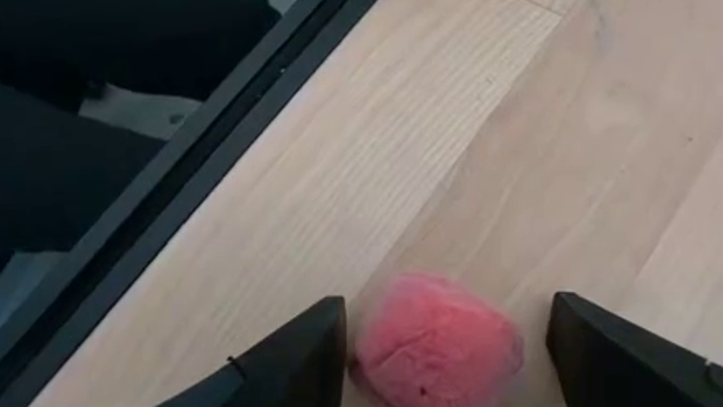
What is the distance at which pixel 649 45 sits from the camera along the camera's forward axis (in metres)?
0.12

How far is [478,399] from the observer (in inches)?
3.70

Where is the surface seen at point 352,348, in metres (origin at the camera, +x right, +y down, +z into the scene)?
(-0.002, 0.030, 0.109)

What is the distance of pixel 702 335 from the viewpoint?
99mm

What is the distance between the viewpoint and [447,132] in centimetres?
12.4

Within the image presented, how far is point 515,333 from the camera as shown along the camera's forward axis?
0.10 meters

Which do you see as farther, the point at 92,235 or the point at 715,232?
the point at 92,235

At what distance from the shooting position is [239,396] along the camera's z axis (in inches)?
2.54

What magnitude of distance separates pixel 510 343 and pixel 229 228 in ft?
0.22

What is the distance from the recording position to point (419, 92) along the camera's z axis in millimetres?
129

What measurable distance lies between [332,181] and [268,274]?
2.6cm

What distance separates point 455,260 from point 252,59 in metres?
0.08

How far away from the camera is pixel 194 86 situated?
22.29 inches

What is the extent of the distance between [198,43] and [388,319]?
0.50 metres

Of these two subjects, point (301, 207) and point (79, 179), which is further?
point (79, 179)

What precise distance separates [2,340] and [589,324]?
0.12 metres

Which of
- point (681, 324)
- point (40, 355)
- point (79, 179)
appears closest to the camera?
point (681, 324)

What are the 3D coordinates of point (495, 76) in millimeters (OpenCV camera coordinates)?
(33, -31, 128)

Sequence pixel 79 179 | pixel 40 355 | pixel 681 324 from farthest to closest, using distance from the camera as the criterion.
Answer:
pixel 79 179
pixel 40 355
pixel 681 324

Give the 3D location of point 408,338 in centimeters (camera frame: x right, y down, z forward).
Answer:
(0.9, 2.4, 9.4)

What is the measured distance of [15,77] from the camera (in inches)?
20.52

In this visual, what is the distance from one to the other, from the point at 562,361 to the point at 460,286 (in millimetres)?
25
